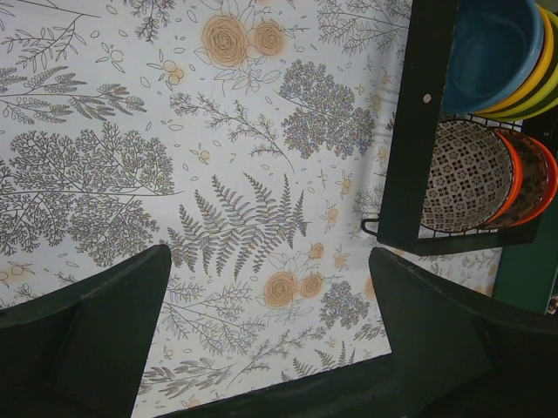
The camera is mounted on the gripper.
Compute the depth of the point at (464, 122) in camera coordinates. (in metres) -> The point at (464, 122) lies at roughly 0.335 m from the camera.
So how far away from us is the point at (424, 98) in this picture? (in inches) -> The camera sees the point at (424, 98) at a depth of 12.7 in.
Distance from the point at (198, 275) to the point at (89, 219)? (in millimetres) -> The direct distance between the point at (89, 219) and the point at (198, 275) works out to 101 mm.
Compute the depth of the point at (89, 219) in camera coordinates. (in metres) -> The point at (89, 219) has a depth from the camera of 0.249 m.
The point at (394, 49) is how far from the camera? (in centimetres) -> The camera sees the point at (394, 49) at a depth of 36.7 cm.
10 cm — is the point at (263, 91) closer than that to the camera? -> No.
